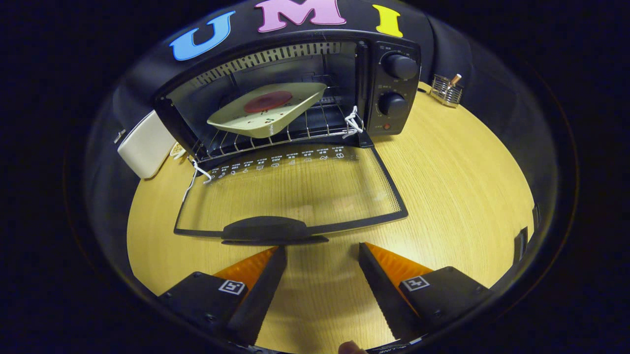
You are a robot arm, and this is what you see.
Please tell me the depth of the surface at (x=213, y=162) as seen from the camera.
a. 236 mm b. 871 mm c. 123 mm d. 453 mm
a
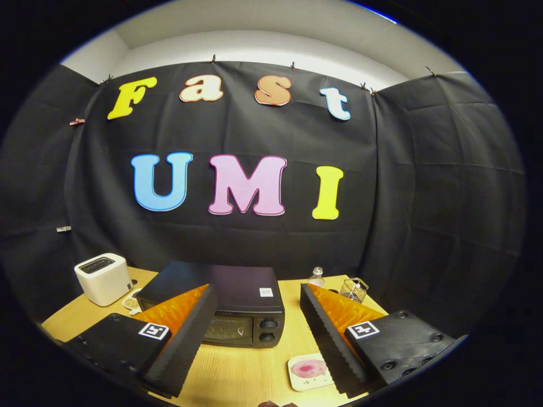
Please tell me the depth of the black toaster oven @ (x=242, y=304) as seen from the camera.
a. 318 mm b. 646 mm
a
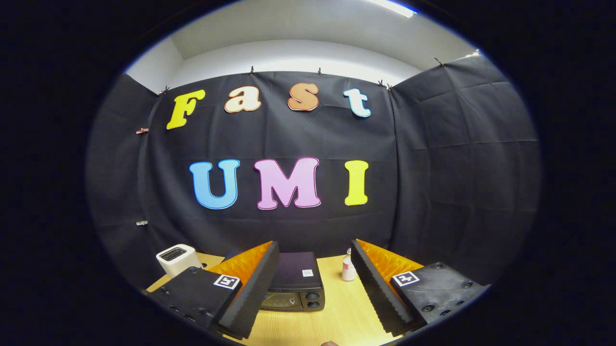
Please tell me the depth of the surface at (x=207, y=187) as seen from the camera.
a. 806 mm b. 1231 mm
a
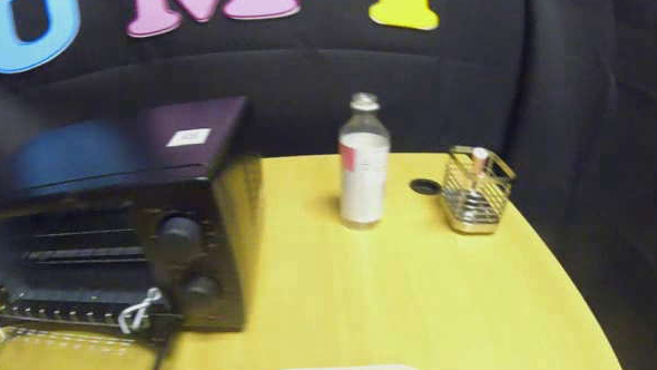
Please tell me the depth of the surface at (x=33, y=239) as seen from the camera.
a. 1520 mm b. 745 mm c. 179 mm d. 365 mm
d
